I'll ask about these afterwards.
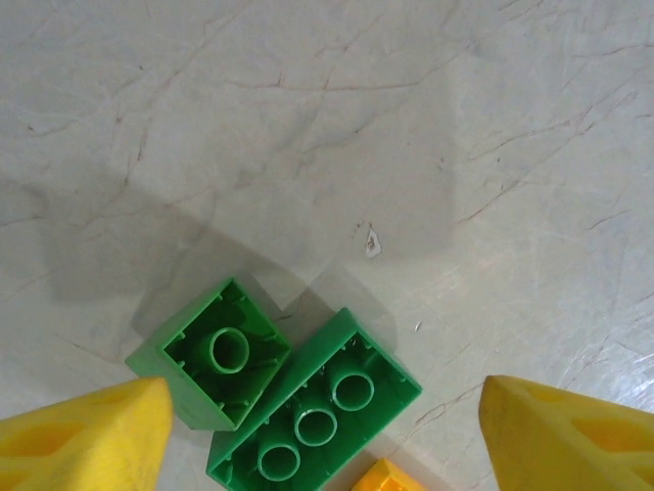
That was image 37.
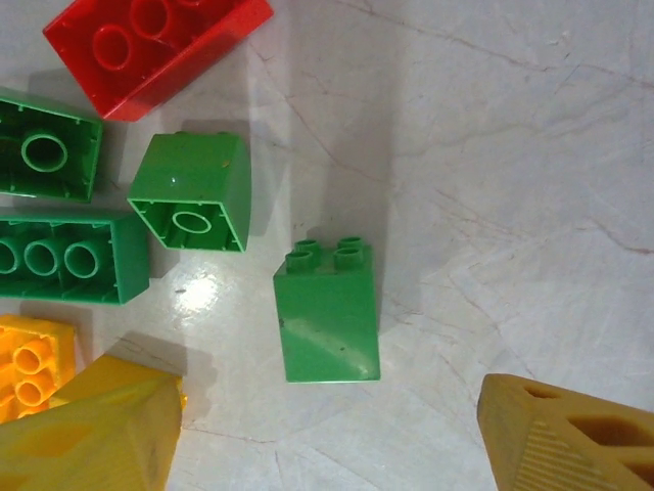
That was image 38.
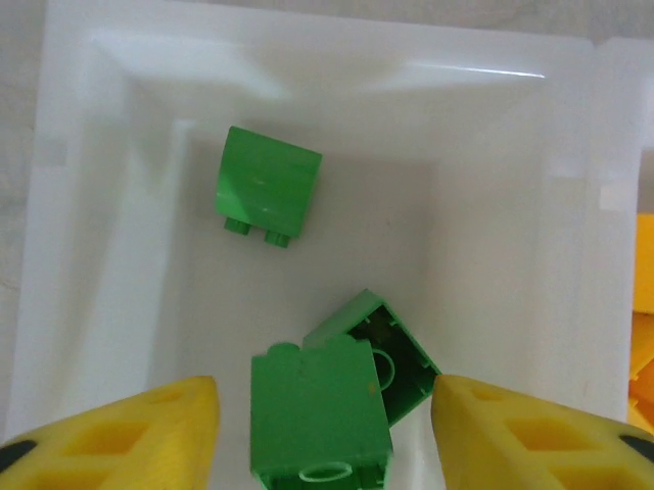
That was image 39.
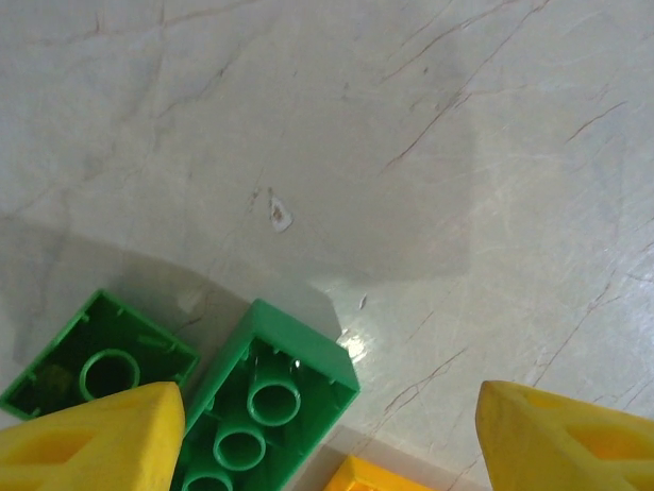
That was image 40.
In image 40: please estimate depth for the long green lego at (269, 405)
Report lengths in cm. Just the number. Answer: 10.7
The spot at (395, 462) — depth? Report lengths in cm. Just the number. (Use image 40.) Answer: 14.0
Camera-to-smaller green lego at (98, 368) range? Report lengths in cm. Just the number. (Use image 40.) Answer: 10.2
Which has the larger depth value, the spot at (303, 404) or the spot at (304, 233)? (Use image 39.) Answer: spot at (304, 233)
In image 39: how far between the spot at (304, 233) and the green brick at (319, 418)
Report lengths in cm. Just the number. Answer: 9.3
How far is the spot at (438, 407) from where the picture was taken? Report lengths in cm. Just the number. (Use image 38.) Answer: 16.6
